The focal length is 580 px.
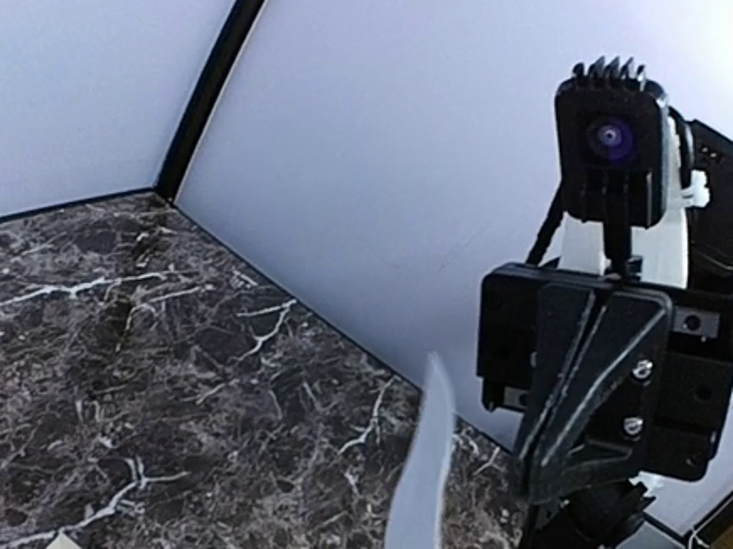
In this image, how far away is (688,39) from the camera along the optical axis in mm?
594

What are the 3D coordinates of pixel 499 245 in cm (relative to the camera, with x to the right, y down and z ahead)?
(17.5, -4.0, 74.9)

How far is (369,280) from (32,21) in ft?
1.850

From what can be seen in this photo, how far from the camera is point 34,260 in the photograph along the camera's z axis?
0.588m

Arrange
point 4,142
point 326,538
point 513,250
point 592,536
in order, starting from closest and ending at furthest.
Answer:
1. point 326,538
2. point 592,536
3. point 4,142
4. point 513,250

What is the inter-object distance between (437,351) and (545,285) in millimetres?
628

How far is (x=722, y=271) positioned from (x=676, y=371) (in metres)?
0.078

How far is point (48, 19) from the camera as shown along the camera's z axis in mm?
537

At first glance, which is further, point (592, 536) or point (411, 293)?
point (411, 293)

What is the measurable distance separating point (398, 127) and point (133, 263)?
38.9 cm

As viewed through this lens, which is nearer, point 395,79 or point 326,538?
point 326,538

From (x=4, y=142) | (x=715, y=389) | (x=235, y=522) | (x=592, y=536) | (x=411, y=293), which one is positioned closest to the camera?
(x=715, y=389)

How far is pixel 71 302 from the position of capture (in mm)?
569

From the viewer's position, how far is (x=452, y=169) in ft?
2.471

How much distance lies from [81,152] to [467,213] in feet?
1.746

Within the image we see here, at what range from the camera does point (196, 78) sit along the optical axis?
2.765 feet

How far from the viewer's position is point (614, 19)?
0.626 metres

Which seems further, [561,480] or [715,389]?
[715,389]

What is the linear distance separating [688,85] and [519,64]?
0.707ft

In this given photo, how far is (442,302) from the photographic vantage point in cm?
79.7

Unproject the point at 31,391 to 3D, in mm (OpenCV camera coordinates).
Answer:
(-298, 98, 447)

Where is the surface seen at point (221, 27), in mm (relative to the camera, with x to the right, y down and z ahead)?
(-225, -375, 812)

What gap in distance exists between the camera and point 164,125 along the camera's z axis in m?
0.847
